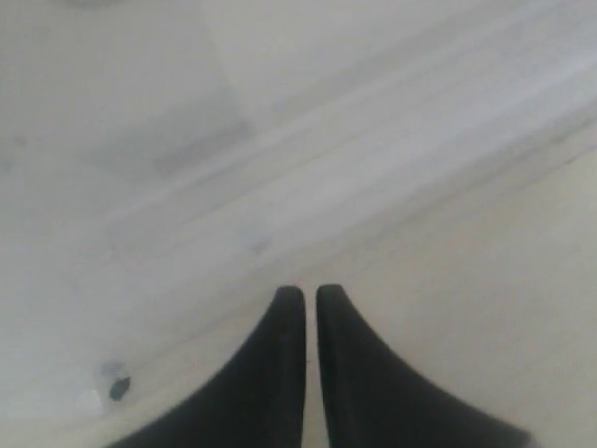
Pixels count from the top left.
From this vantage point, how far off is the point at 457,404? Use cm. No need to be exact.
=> 7 cm
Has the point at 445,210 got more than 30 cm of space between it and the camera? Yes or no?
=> no
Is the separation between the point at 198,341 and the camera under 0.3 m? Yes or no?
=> yes
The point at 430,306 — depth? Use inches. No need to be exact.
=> 6 in
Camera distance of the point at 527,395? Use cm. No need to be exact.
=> 15 cm
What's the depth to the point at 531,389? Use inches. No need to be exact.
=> 6 in
